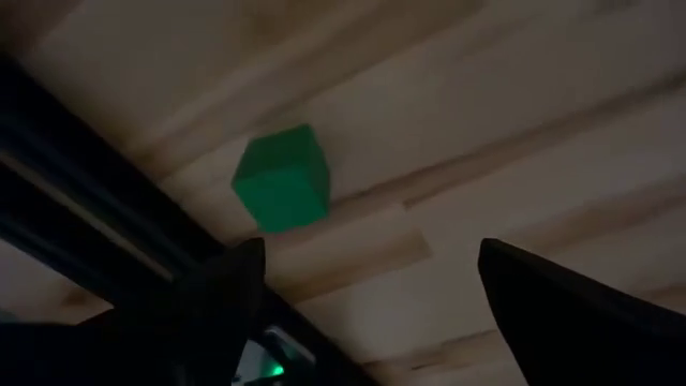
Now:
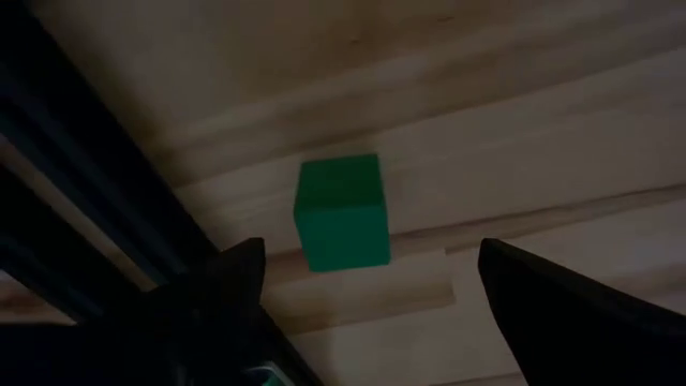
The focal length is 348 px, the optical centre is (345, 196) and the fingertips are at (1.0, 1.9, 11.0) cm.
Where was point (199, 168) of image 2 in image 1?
[174, 161]
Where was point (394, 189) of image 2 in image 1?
[336, 153]
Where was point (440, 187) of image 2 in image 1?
[377, 143]
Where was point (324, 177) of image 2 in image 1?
[264, 149]
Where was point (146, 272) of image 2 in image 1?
[156, 261]
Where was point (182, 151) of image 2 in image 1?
[158, 149]
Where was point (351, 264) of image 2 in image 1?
[297, 220]
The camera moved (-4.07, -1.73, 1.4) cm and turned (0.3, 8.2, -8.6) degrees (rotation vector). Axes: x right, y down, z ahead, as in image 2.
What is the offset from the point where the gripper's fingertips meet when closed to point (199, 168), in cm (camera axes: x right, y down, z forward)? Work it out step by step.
Same point in image 1: (174, 161)
Lens distortion: small
Without the rotation = (174, 161) rotated by (-0.3, -8.2, 8.6) degrees = (115, 129)
Disparity in x = 115 - 199 = -84 px
Pixels from centre = 115 - 345 = -230 px
Depth = (focal length * move right - pixels from centre * move ahead) / disparity = (348 * (-4.07) - (-230) * 1.4) / (-84) = (-1416.36 - (-322)) / (-84) = -1094.36 / (-84) = 13.0 cm
Right of the camera = (x - centre x) * depth / focal length = (199 - 345) * 13.0 / 348 = -5.5 cm
Down from the camera = (y - centre y) * depth / focal length = (168 - 196) * 13.0 / 348 = -1.0 cm
From the fingertips = (right, down, depth) - fingertips = (-5.5, -1.0, 13.0) - (1.0, 1.9, 11.0) = (-6.5, -2.9, 2.0) cm
Between the fingers? no
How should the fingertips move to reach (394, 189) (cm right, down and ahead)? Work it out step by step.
Same point in image 1: (336, 153)
Lens distortion: small
Without the rotation = (336, 153) rotated by (-0.3, -8.2, 8.6) degrees = (292, 150)
Disparity in x = 292 - 394 = -102 px
Pixels from centre = 292 - 345 = -53 px
Depth = (focal length * move right - pixels from centre * move ahead) / disparity = (348 * (-4.07) - (-53) * 1.4) / (-102) = (-1416.36 - (-74.2)) / (-102) = -1342.16 / (-102) = 13.2 cm
Right of the camera = (x - centre x) * depth / focal length = (394 - 345) * 13.2 / 348 = 1.9 cm
Down from the camera = (y - centre y) * depth / focal length = (189 - 196) * 13.2 / 348 = -0.3 cm
From the fingertips = (right, down, depth) - fingertips = (1.9, -0.3, 13.2) - (1.0, 1.9, 11.0) = (0.9, -2.2, 2.2) cm
Between the fingers? no
